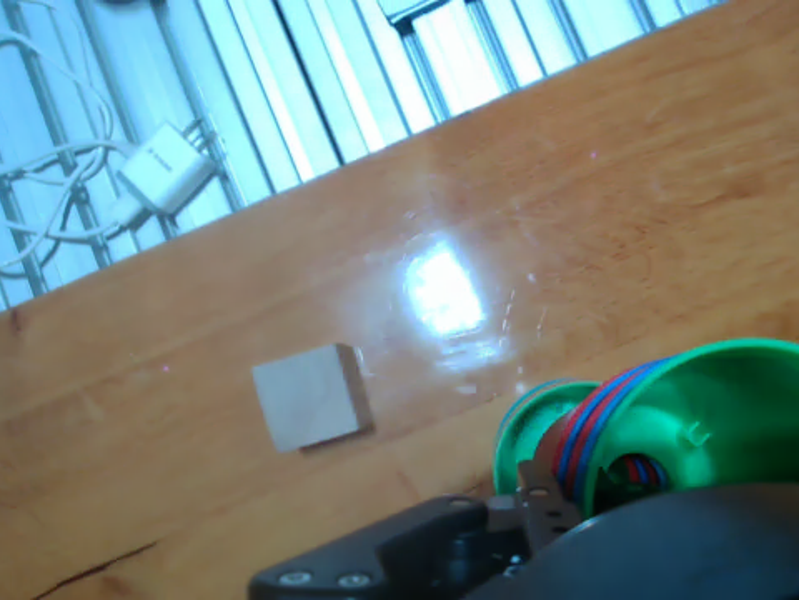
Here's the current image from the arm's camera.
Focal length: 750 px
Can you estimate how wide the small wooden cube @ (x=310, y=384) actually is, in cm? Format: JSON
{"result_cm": 5.6}
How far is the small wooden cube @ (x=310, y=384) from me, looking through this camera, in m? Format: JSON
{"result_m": 0.400}
